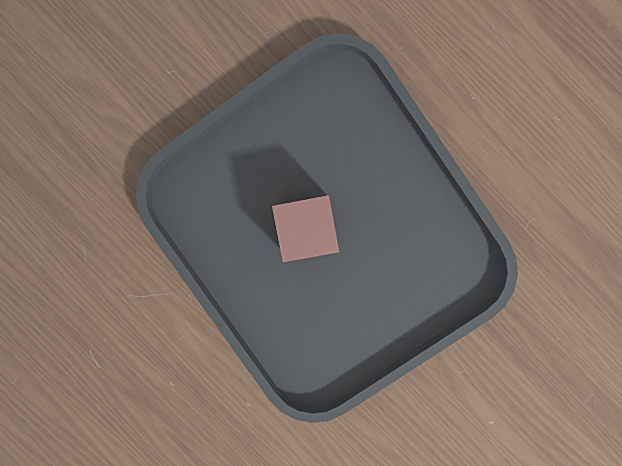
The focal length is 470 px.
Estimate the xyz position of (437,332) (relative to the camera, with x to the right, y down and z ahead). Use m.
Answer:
(0.088, 0.069, 0.326)

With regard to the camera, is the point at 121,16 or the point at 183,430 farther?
the point at 183,430

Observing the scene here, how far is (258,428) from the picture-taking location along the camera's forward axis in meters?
0.336

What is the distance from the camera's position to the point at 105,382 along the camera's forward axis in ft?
1.097

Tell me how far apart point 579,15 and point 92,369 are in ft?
1.356

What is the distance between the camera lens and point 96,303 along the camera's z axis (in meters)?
0.330

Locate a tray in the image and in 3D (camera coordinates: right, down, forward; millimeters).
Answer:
(386,219), at (51, -9, 320)

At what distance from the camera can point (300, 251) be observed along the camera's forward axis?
0.941 ft

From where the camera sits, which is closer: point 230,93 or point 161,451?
point 230,93

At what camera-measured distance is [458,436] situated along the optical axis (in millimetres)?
335

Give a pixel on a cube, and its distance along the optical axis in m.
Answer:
(305, 228), 0.285 m

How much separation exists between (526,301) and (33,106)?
36.8 cm

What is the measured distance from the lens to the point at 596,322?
12.88 inches

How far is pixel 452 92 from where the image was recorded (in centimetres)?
31.6

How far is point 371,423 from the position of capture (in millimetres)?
335

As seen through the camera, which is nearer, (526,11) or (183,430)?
(526,11)

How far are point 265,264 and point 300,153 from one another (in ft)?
0.262

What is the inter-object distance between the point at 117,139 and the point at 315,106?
0.457ft

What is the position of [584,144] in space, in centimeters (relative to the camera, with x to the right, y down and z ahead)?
(18.3, -6.0, 31.8)
